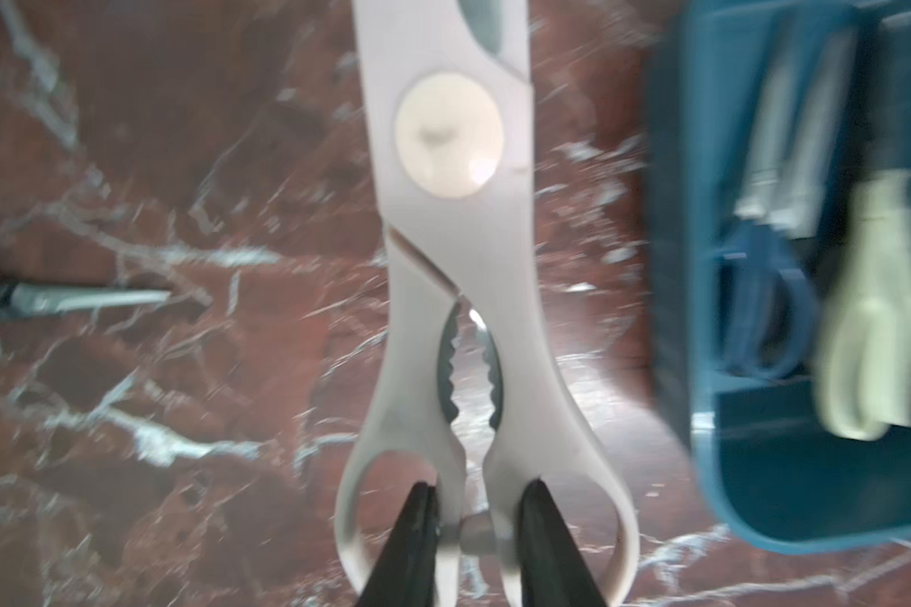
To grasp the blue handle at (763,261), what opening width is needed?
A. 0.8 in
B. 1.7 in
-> B. 1.7 in
